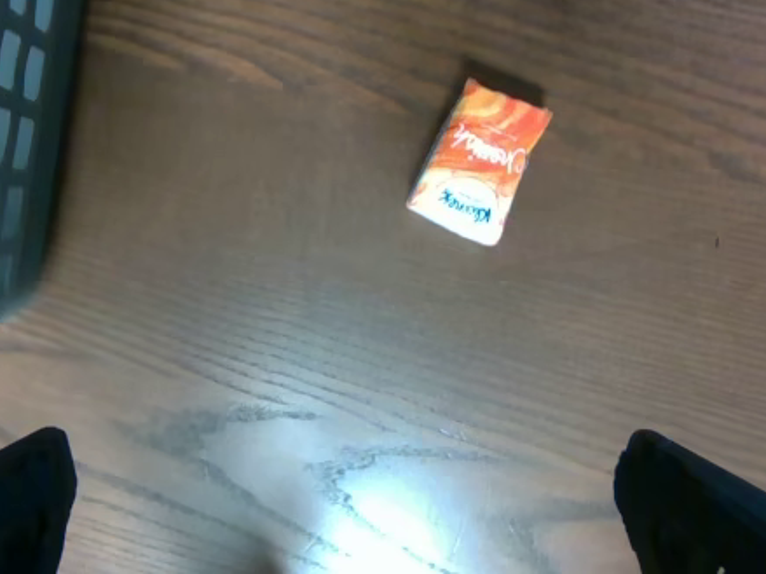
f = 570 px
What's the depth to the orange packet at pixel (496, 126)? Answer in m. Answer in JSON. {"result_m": 0.284}
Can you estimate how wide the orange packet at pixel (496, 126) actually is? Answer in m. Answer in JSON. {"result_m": 0.045}
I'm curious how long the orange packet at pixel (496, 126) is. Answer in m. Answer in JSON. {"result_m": 0.072}
